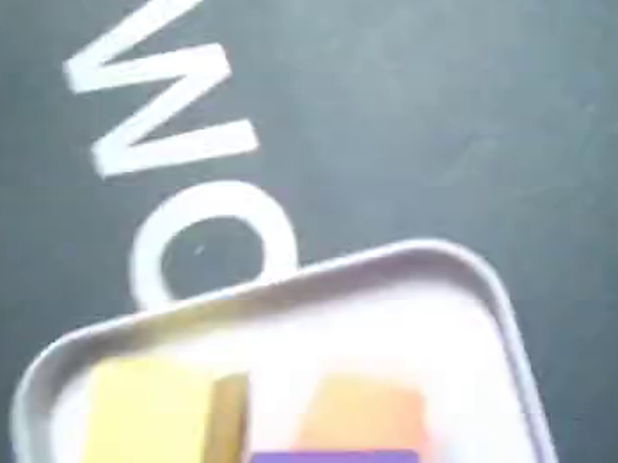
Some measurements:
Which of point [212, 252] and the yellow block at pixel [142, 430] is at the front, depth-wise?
the yellow block at pixel [142, 430]
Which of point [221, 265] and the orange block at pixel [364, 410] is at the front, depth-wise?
the orange block at pixel [364, 410]
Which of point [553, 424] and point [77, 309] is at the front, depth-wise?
point [553, 424]
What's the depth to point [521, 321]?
0.143 metres
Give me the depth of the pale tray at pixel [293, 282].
0.147 metres
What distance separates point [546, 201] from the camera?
0.147 metres
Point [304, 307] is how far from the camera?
0.153 metres
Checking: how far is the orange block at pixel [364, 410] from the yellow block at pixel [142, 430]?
0.047 metres
